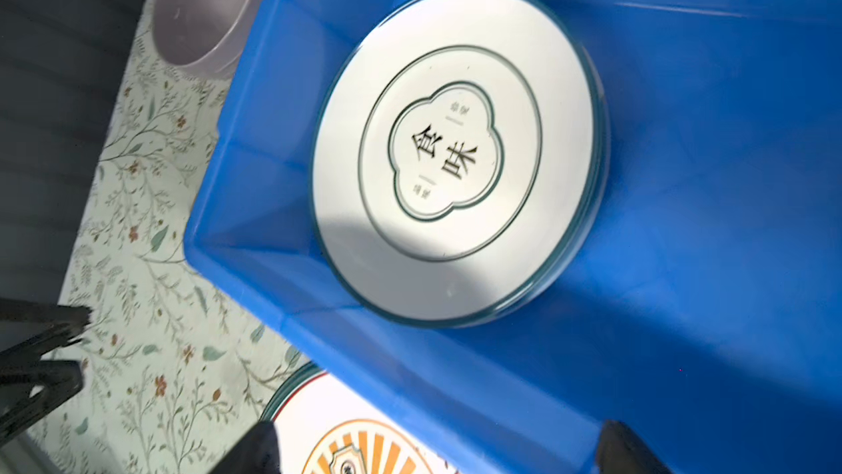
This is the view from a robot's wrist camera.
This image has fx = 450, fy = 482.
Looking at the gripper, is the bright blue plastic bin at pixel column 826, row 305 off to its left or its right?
Right.
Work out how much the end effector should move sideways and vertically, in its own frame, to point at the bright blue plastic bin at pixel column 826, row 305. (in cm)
It's 17.0 cm to the right and 4.2 cm down.
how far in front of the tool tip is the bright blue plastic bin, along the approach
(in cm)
Close to 9.0 cm.
